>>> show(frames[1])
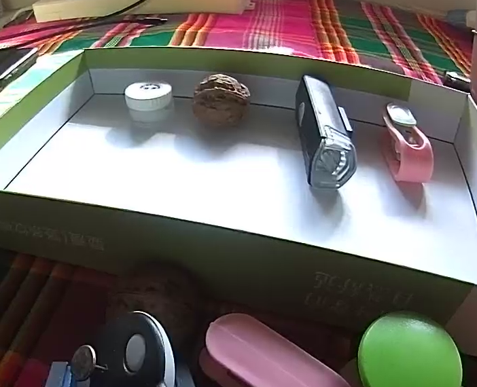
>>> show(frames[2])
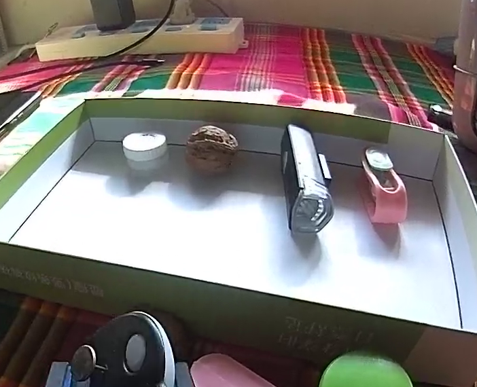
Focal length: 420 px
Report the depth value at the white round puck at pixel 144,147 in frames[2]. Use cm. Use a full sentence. The distance from the camera to the white round puck at pixel 144,147 in frames[2] is 24.9 centimetres.
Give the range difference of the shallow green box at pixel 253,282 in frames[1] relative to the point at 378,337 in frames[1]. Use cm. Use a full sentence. From the camera, the shallow green box at pixel 253,282 in frames[1] is more distant than the point at 378,337 in frames[1] by 2.8 centimetres.
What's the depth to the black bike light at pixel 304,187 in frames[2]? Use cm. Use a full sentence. The black bike light at pixel 304,187 in frames[2] appears at a camera distance of 20.1 centimetres.
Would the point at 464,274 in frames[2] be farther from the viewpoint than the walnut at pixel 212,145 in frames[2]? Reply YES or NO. NO.
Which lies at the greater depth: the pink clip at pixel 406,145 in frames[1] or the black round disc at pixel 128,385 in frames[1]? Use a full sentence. Given the pink clip at pixel 406,145 in frames[1] and the black round disc at pixel 128,385 in frames[1], the farther one from the lens is the pink clip.
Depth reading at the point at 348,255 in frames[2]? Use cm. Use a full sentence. The distance from the camera to the point at 348,255 in frames[2] is 20.4 centimetres.
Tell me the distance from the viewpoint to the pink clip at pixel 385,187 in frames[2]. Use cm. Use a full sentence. The distance from the camera to the pink clip at pixel 385,187 in frames[2] comes out to 22.1 centimetres.
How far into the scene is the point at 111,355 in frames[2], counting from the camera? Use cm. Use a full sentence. The point at 111,355 in frames[2] is at a depth of 10.2 centimetres.
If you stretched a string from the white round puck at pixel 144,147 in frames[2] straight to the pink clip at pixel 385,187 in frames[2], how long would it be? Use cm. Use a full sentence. The segment joining the white round puck at pixel 144,147 in frames[2] and the pink clip at pixel 385,187 in frames[2] has a length of 14.2 centimetres.
